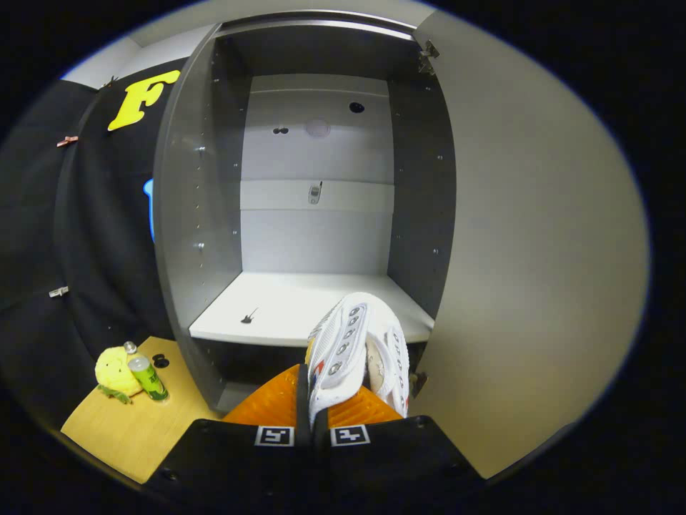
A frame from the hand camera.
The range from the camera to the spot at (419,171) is 15.3 inches.
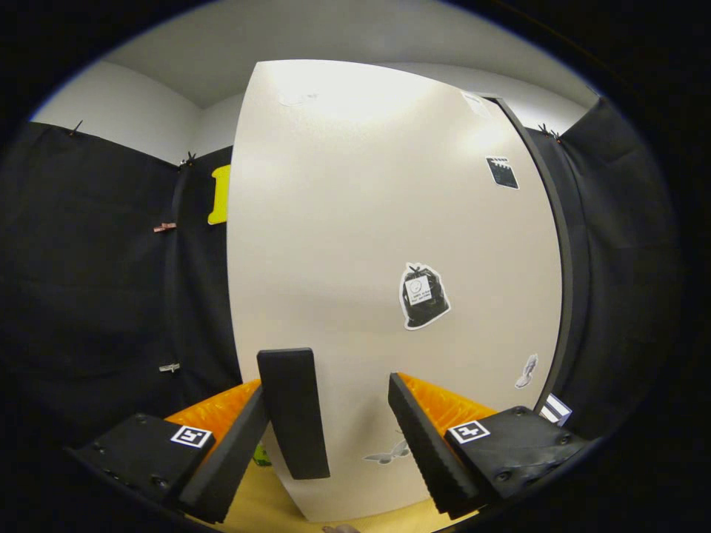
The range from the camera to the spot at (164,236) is 31.6 inches.
